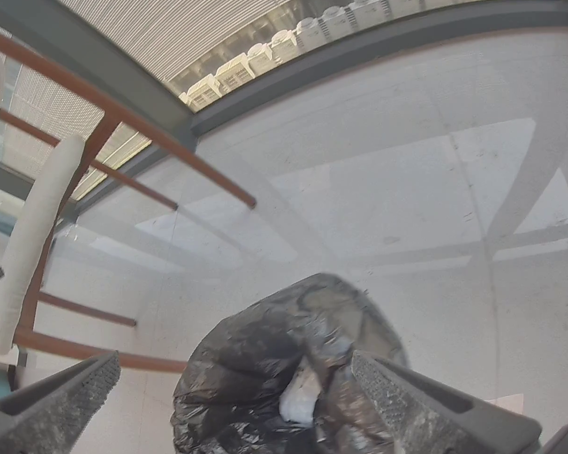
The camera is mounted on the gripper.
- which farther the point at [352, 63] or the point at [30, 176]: The point at [30, 176]
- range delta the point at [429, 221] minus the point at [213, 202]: -29 cm
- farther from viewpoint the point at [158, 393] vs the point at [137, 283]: The point at [137, 283]
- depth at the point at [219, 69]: 73 cm
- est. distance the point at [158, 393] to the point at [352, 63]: 108 cm
